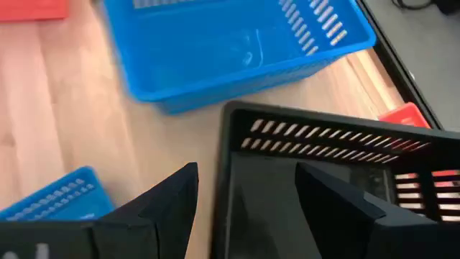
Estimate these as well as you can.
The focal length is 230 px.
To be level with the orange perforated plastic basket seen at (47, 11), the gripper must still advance 25.4 cm.
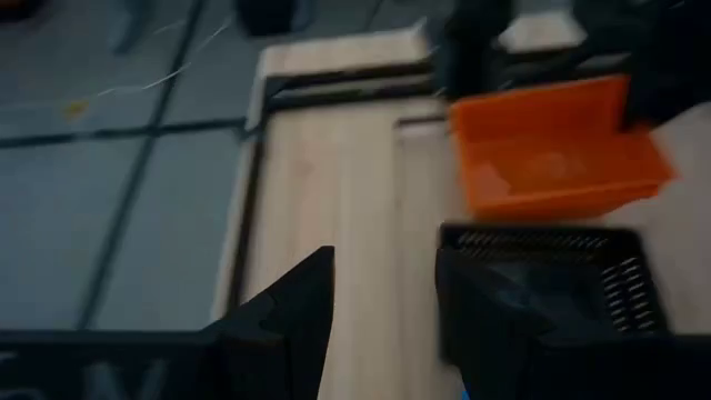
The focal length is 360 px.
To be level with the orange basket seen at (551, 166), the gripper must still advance 24.9 cm.
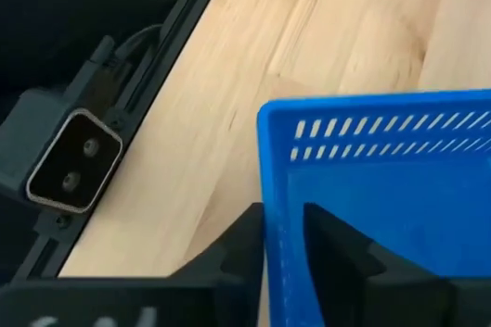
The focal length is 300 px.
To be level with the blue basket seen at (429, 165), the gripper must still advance 5.9 cm.
